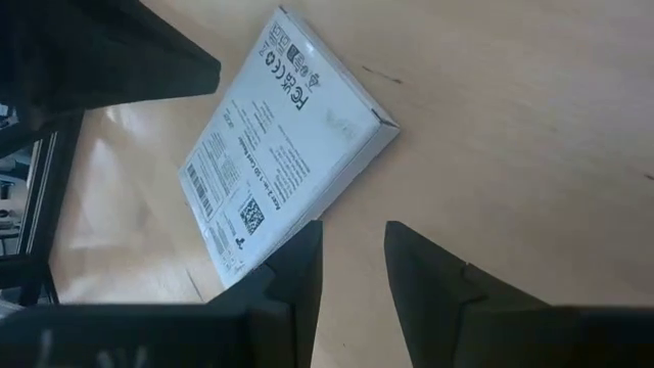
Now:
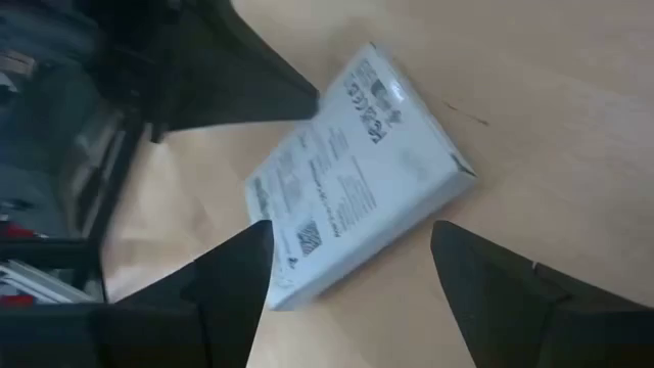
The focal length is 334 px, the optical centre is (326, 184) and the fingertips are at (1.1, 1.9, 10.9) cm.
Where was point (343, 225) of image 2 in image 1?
[282, 197]
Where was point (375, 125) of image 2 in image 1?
[296, 91]
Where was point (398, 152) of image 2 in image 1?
[322, 116]
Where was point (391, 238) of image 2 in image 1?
[329, 202]
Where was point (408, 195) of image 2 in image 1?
[338, 157]
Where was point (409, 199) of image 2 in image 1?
[339, 161]
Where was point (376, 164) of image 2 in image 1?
[303, 130]
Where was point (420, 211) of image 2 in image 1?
[351, 170]
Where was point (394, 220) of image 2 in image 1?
[329, 183]
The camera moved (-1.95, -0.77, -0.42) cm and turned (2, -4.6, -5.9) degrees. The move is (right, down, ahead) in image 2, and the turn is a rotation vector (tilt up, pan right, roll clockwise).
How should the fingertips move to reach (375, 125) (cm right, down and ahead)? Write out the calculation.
Match in image 1: (296, 91)
Lens distortion: small
With the camera's turn undone = (296, 91) rotated by (-2, 4.6, 5.9) degrees = (332, 102)
Shift in x = 332 - 375 = -43 px
Pixels from centre = 332 - 326 = 6 px
Depth = (focal length × move right - pixels from centre × move ahead) / shift = (334 × (-1.95) - 6 × (-0.42)) / (-43) = (-651.3 - (-2.52)) / (-43) = -648.78 / (-43) = 15.1 cm
Right of the camera = (x - centre x) × depth / focal length = (375 - 326) × 15.1 / 334 = 2.2 cm
Down from the camera = (y - centre y) × depth / focal length = (125 - 184) × 15.1 / 334 = -2.7 cm
Offset = (right, down, depth) - fingertips = (2.2, -2.7, 15.1) - (1.1, 1.9, 10.9) = (1.1, -4.6, 4.2) cm
Between the fingers? no
